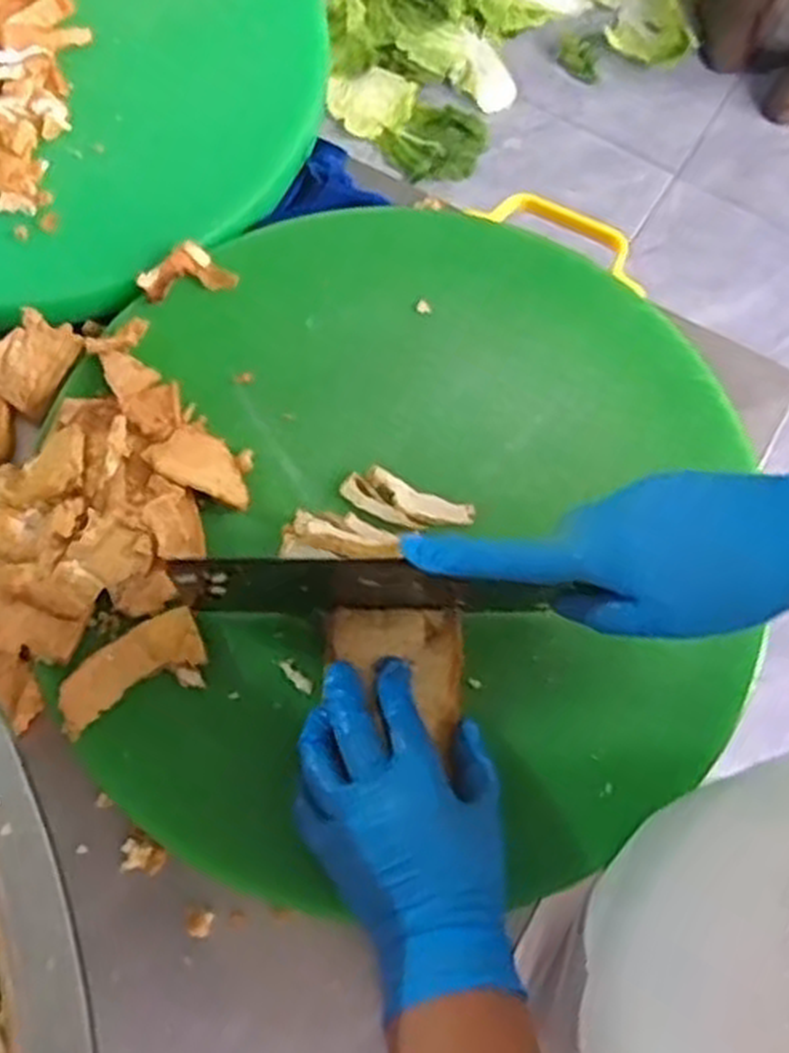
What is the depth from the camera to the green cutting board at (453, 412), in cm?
52.5
